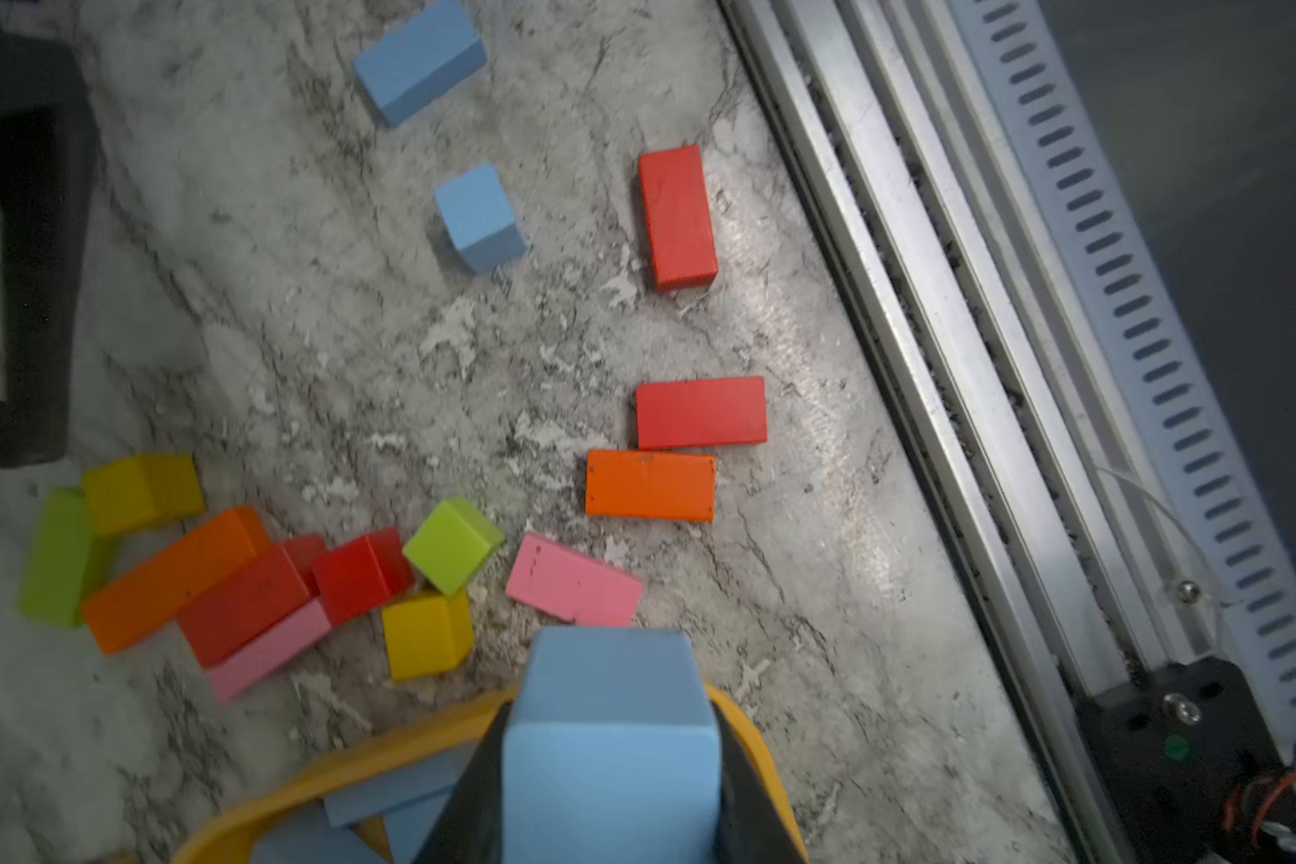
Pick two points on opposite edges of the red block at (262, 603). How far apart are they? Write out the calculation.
Physical size ≈ 2.7 cm
Opposite edges: (239, 570), (275, 622)
Apparent size = √((275 − 239)² + (622 − 570)²) = 63 px
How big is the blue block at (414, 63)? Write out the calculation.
Physical size ≈ 5.9 cm
Opposite edges: (369, 95), (473, 24)
Apparent size = √((473 − 369)² + (95 − 24)²) = 126 px
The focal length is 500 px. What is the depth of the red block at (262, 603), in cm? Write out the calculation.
Distance = focal length × physical size ÷ apparent size = 500 × 2.7 ÷ 63 = 21.4 cm
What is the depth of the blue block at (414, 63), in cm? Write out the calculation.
Distance = focal length × physical size ÷ apparent size = 500 × 5.9 ÷ 126 = 23.4 cm
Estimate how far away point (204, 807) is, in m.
0.248
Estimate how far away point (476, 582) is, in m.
0.248
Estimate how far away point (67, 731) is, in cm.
25.2
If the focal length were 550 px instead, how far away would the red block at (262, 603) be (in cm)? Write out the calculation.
Distance = focal length × physical size ÷ apparent size = 550 × 2.7 ÷ 63 = 23.6 cm
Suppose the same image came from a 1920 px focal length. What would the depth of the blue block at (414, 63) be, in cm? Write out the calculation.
Distance = focal length × physical size ÷ apparent size = 1920 × 5.9 ÷ 126 = 89.9 cm
